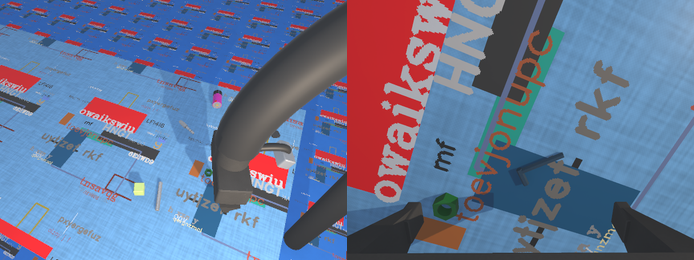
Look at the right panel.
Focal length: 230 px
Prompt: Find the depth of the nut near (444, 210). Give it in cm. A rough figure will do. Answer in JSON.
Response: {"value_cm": 17}

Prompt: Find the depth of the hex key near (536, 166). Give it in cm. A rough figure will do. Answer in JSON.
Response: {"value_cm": 16}

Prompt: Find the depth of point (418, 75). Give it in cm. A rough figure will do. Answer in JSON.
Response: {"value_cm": 14}

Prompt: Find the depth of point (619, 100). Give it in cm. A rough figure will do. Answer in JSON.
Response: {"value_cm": 15}

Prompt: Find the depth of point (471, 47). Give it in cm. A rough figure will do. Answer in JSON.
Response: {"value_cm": 13}

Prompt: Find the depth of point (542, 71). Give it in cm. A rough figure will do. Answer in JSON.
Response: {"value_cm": 14}

